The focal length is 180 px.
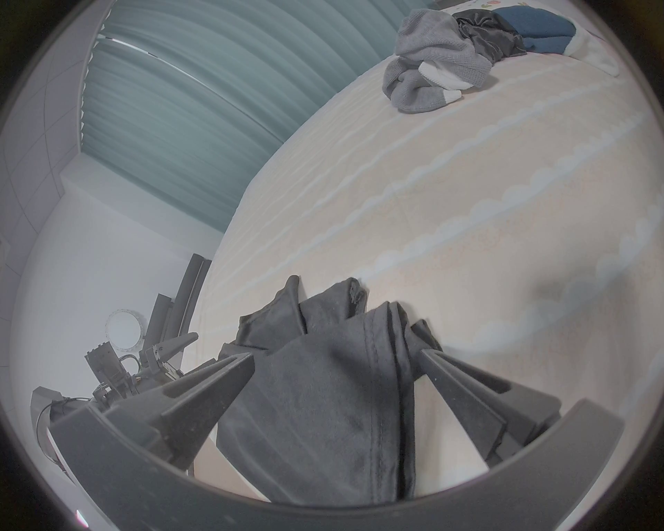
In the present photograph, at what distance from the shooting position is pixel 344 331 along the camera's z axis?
12.9cm

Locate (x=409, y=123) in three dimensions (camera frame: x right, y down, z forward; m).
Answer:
(0.109, -0.198, 0.198)

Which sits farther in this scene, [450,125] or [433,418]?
[450,125]

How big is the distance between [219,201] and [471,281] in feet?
7.952

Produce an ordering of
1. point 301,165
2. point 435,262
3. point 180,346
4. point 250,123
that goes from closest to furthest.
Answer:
point 435,262 < point 180,346 < point 301,165 < point 250,123

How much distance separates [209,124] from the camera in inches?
43.31

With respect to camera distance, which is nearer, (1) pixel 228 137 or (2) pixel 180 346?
(2) pixel 180 346

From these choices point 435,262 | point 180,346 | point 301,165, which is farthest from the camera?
point 301,165

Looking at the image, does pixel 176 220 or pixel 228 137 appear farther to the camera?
pixel 176 220

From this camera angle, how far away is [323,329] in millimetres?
145

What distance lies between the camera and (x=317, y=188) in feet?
0.987

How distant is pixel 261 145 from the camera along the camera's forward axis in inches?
52.94

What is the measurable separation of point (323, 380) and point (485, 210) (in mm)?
172

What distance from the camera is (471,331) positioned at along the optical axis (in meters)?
0.084

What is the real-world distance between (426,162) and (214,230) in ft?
8.986

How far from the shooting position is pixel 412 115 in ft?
0.659

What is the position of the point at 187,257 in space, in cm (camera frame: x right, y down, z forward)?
(-195.5, -11.0, 203.0)

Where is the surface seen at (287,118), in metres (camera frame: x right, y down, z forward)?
(-0.345, -1.163, 1.145)

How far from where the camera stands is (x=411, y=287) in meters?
0.122

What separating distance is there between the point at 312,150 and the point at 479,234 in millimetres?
483

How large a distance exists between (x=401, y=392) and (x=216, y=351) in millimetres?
424

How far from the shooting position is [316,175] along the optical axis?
0.332 m

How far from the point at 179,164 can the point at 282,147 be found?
140.0 centimetres
